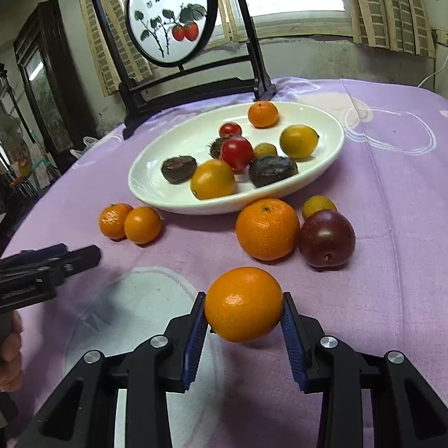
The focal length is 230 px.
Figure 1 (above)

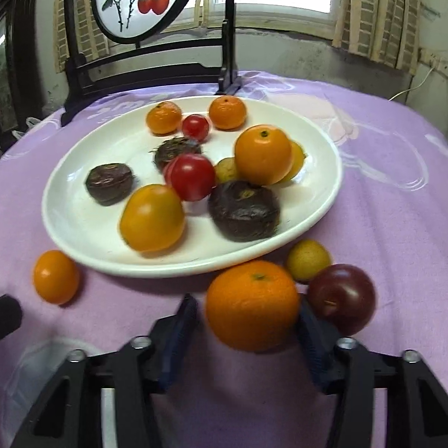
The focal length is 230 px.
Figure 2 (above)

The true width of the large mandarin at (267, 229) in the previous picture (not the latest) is 0.04 m.
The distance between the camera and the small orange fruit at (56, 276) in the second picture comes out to 0.10 m.
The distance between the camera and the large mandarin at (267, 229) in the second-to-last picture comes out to 0.15 m.
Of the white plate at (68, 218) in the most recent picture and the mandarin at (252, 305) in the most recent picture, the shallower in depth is the mandarin.
